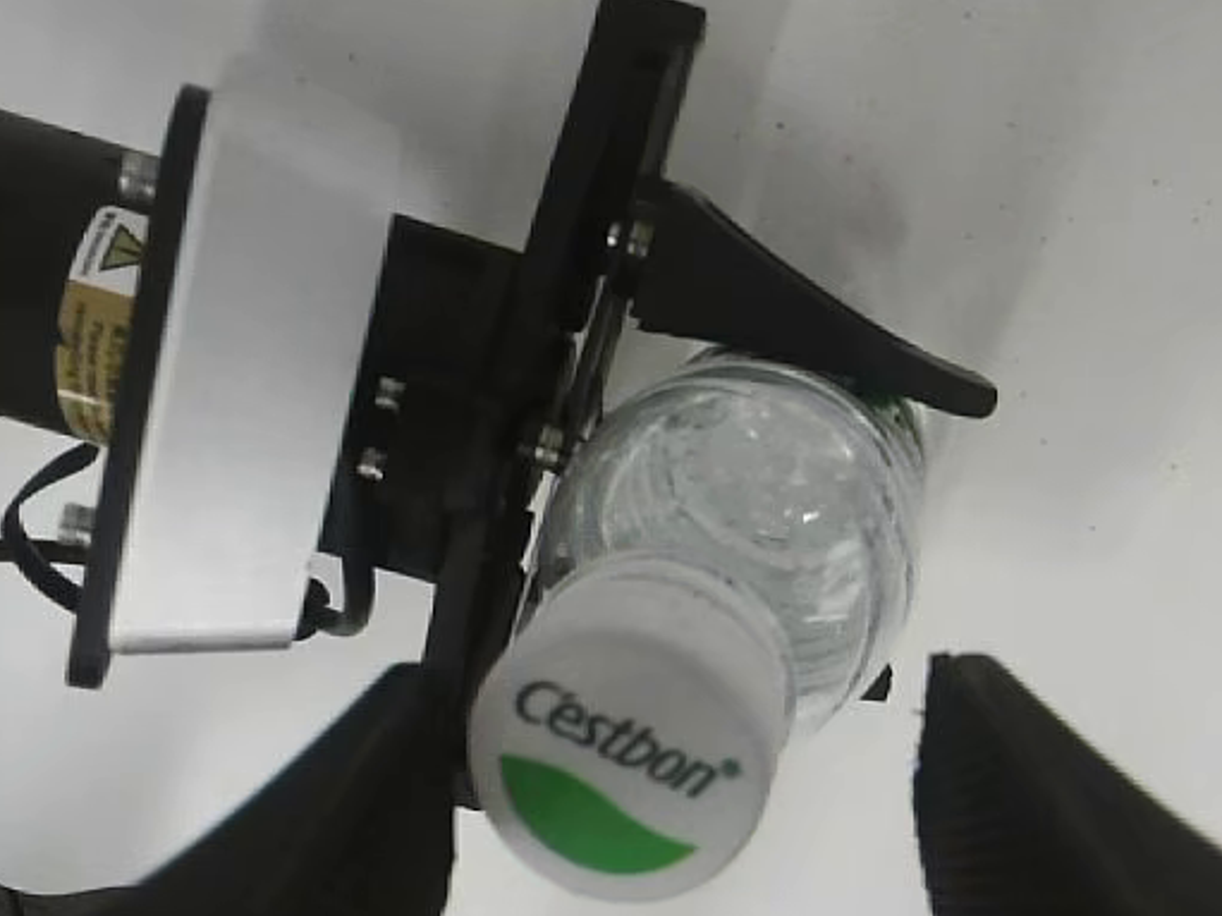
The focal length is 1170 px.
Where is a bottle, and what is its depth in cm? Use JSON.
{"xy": [680, 620], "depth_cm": 11.3}
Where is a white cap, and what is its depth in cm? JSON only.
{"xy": [632, 716], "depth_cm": 11.0}
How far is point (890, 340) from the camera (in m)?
0.21
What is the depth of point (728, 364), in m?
0.19
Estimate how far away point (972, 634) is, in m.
0.28
